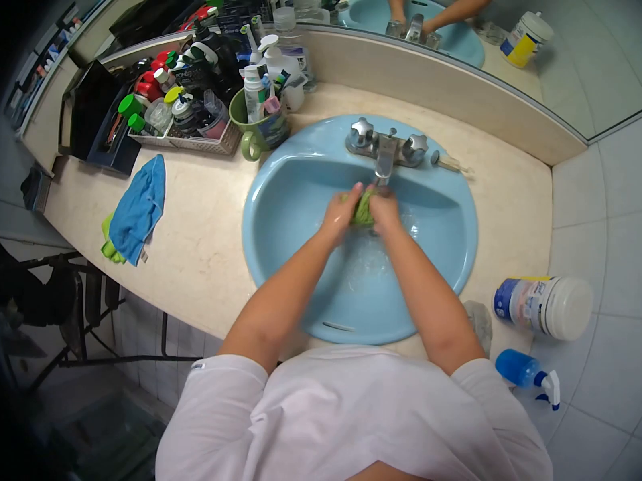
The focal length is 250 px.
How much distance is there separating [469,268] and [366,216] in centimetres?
23.2

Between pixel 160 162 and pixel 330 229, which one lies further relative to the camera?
pixel 160 162

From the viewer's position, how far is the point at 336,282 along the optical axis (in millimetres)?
546

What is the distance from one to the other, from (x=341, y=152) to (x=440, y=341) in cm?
37.0

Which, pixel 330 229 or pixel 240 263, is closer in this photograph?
pixel 330 229

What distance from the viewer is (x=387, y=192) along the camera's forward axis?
43.0 cm

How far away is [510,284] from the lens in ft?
1.23

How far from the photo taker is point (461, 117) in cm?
44.7

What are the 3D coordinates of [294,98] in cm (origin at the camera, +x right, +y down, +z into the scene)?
(-6.5, -29.6, 45.7)

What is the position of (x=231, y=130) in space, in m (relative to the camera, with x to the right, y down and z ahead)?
(-0.191, -0.220, 0.449)

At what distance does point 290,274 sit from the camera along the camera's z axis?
0.35 m

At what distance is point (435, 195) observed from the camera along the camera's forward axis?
45.6 cm

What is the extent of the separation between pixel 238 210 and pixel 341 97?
1.084ft

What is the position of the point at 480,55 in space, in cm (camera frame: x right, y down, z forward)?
(46.1, -56.8, 46.6)

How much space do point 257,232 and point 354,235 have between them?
0.22 m

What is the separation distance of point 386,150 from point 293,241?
0.872ft

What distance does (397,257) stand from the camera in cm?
38.6

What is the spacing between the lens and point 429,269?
35.7 centimetres

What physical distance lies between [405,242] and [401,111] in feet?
1.00

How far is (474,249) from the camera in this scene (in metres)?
0.42
